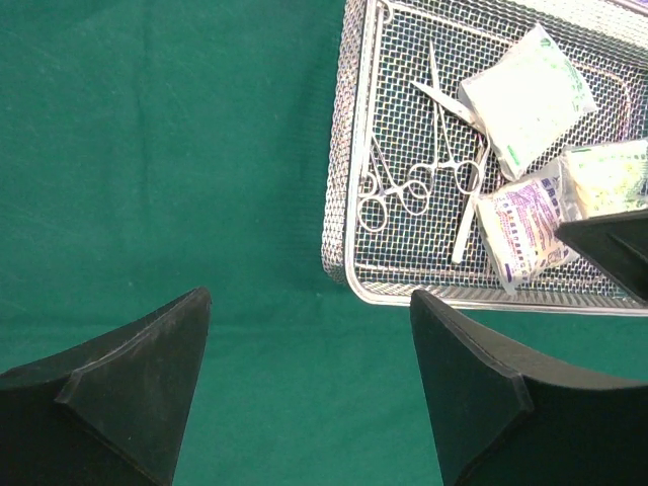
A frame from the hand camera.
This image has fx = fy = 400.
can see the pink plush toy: no
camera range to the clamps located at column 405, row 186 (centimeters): 32
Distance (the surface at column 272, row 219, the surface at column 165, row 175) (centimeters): 8
